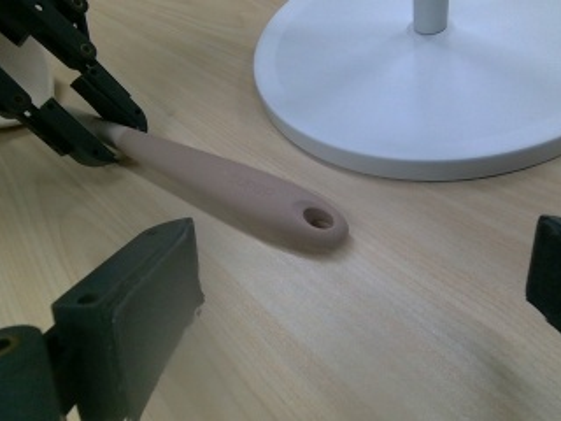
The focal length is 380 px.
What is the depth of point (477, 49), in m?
0.193
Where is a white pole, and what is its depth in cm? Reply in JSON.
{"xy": [428, 20], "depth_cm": 20.3}
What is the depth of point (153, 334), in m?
0.072
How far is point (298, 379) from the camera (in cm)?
12.7
